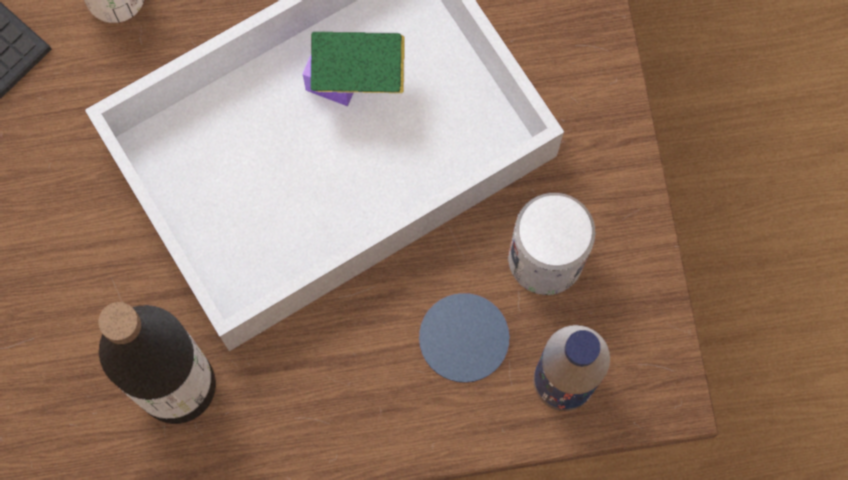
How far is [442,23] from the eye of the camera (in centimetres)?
155.8

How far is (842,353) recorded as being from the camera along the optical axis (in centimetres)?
227.9

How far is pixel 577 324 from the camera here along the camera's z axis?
148.0 cm

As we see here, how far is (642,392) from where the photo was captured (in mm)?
1463

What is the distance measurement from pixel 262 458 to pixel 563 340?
323mm

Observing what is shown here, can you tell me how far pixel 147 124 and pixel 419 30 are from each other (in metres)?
0.293

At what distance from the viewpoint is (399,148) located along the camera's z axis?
4.995 feet

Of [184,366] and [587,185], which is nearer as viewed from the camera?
[184,366]

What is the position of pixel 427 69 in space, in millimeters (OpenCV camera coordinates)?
(4, -174, 1545)

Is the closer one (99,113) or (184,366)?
(184,366)

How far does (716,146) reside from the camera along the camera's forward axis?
2.363 m

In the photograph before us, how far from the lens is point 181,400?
4.439 ft

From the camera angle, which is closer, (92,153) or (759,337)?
(92,153)

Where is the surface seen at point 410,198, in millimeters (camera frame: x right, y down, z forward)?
(-13, -41, 1509)

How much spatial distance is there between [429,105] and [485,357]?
0.265 metres

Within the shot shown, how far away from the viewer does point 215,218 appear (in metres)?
1.502

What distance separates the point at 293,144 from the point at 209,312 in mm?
213

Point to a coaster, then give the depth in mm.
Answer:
(464, 337), 1472 mm
